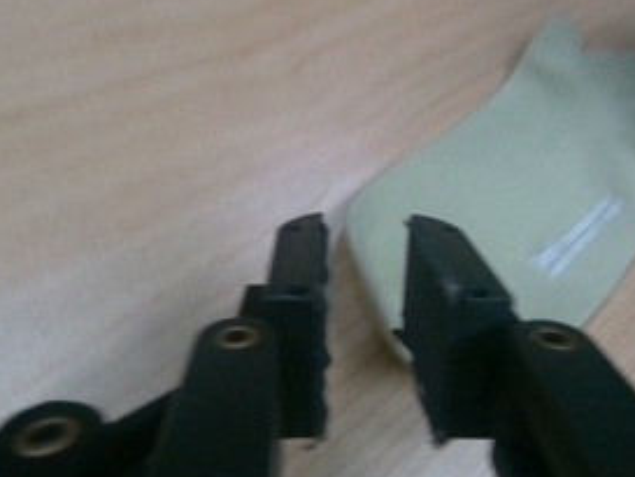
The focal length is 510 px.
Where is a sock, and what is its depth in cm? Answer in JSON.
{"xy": [536, 212], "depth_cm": 18.3}
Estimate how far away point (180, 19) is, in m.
0.198
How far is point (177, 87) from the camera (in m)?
0.182
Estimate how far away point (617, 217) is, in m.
0.189
